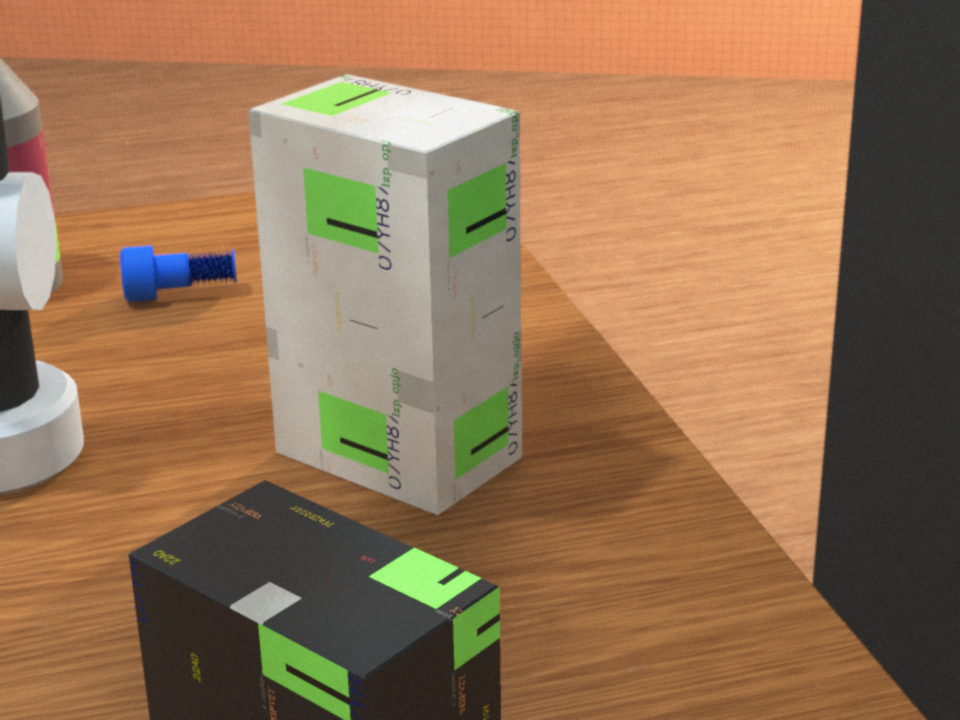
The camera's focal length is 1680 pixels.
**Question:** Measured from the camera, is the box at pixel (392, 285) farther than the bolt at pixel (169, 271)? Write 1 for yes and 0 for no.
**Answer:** 0

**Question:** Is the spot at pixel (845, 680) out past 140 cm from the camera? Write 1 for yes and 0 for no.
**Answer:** 0

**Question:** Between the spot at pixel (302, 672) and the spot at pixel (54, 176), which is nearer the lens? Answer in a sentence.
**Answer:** The spot at pixel (302, 672) sits closer.

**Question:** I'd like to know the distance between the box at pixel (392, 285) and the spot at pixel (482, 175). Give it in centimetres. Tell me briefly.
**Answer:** Looks like 6.0 cm.

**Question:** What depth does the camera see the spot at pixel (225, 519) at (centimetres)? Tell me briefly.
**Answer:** 59.3 cm or so.

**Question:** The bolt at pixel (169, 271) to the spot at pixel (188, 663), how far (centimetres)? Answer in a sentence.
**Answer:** I'd say 40.8 cm.

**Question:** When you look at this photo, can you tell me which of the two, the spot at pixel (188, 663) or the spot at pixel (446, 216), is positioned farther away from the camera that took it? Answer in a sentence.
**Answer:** The spot at pixel (446, 216) is more distant.

